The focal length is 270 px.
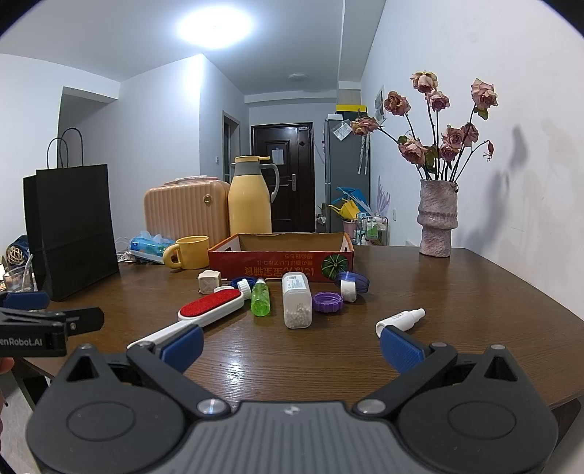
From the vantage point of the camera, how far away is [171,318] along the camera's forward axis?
17.44 inches

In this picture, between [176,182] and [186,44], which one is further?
[186,44]

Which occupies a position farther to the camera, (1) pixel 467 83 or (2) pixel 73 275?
(1) pixel 467 83

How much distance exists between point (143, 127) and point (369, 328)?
363.8 centimetres

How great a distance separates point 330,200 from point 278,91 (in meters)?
2.600

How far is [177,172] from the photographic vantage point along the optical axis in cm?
291.4

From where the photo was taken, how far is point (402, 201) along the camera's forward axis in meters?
1.882

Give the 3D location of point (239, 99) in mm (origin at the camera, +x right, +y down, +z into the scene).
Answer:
(-940, -2863, 4069)

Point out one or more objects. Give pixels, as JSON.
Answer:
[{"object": "red cardboard box", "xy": [281, 268]}]

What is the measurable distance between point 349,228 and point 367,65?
2104 millimetres

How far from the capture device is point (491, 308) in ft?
1.393

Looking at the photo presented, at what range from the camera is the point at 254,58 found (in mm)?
2837

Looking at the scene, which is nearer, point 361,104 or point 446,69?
point 446,69

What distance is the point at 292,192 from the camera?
5.031 meters

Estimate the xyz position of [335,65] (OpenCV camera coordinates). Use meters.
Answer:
(0.599, -2.816, 3.072)

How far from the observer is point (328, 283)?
1.940 ft

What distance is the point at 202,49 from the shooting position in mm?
2399

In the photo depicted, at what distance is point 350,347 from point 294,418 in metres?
0.324
